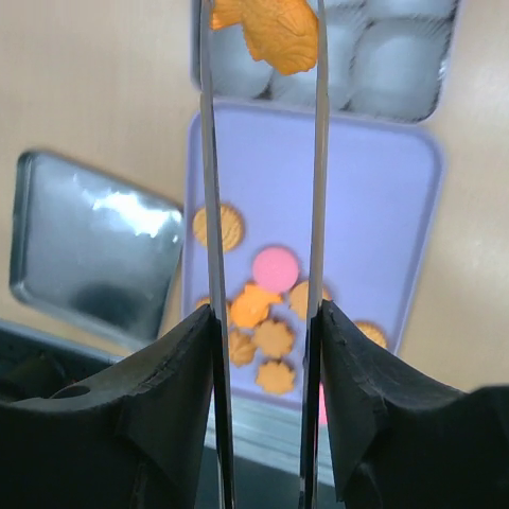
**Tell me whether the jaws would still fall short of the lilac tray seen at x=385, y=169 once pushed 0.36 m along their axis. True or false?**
false

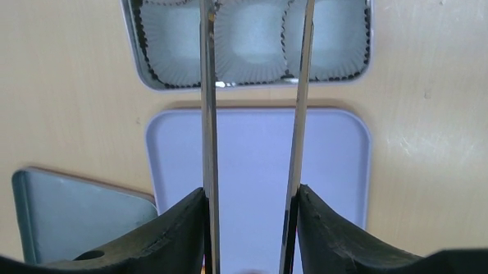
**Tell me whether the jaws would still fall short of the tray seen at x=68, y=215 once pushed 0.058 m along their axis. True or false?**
true

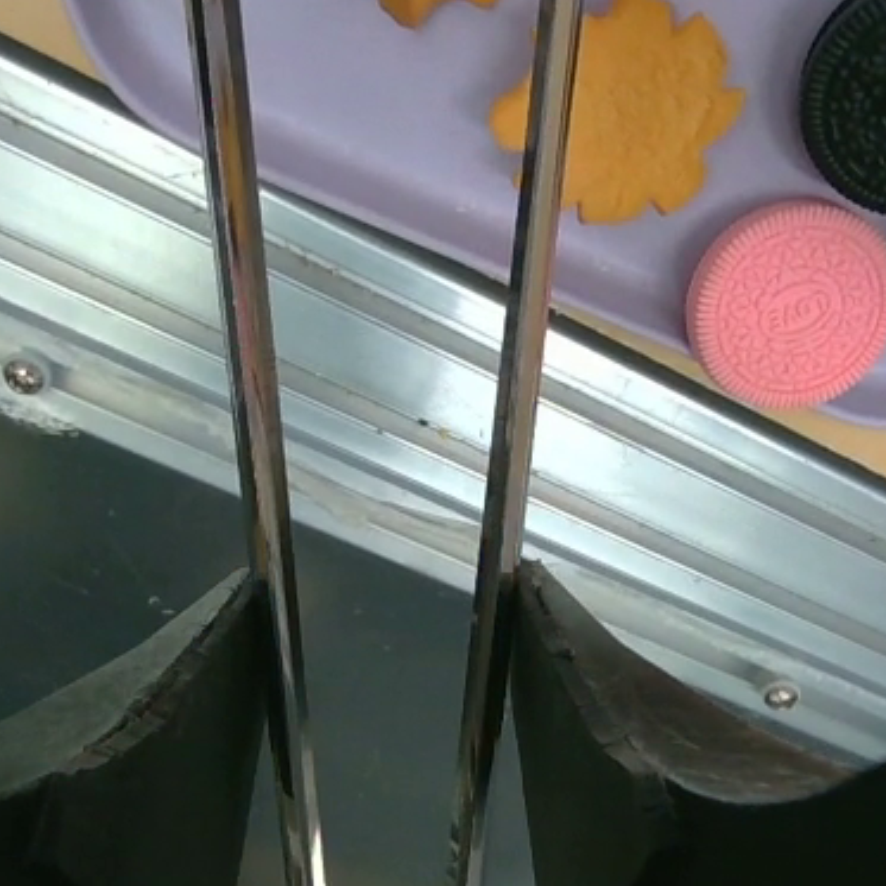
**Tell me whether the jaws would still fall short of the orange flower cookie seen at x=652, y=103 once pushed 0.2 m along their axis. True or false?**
false

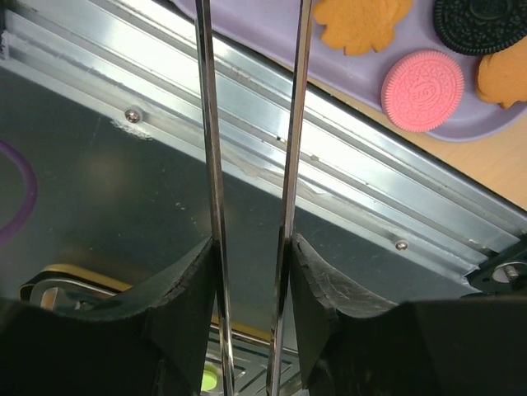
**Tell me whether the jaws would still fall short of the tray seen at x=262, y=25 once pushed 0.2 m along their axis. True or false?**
false

